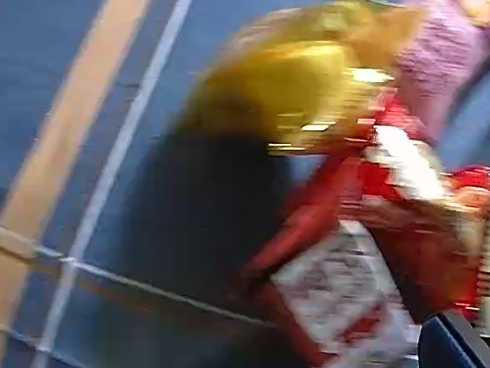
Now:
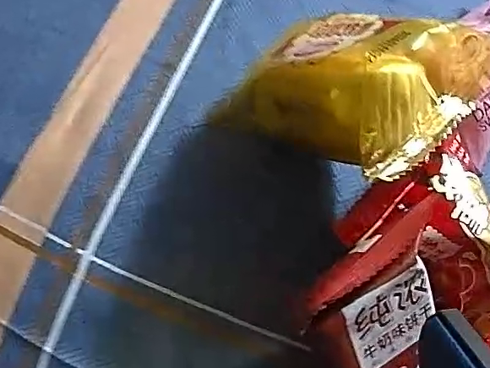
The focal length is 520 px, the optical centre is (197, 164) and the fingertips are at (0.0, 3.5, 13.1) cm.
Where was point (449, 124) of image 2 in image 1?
[369, 95]
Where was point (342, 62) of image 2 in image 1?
[260, 54]
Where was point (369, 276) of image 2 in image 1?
[301, 243]
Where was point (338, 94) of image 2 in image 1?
[258, 83]
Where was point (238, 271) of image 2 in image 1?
[208, 263]
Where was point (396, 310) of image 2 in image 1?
[338, 275]
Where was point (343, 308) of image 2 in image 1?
[274, 275]
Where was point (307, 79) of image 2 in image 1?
[235, 75]
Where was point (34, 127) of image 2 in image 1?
[20, 155]
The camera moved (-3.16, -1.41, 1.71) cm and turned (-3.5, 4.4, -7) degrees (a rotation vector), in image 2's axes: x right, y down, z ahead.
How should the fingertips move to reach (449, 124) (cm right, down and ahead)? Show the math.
Match in image 1: (369, 95)
Lens distortion: too large to triangulate
Depth by eye ≈ 14.3 cm
Right of the camera ≈ 7.6 cm
Down from the camera ≈ -1.2 cm
Offset = (right, down, depth) - fingertips = (7.6, -1.2, 14.3) - (0.0, 3.5, 13.1) = (7.6, -4.7, 1.2) cm
Between the fingers? no
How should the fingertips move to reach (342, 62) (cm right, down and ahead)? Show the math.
Match in image 1: (260, 54)
Lens distortion: small
Corrected for the turn = (260, 54) rotated by (3.5, -4.4, 7) degrees = (235, 28)
Shift in x = 235 - 342 = -107 px
Pixels from centre = 235 - 197 = 38 px
Depth = (focal length · move right - pixels from centre · move ahead) / shift = (520 · (-3.16) - 38 · 1.71) / (-107) = (-1643.2 - 64.98) / (-107) = -1708.18 / (-107) = 16.0 cm
Right of the camera ≈ 4.6 cm
Down from the camera ≈ -3.3 cm
Offset = (right, down, depth) - fingertips = (4.6, -3.3, 16.0) - (0.0, 3.5, 13.1) = (4.6, -6.8, 2.9) cm
Between the fingers? no
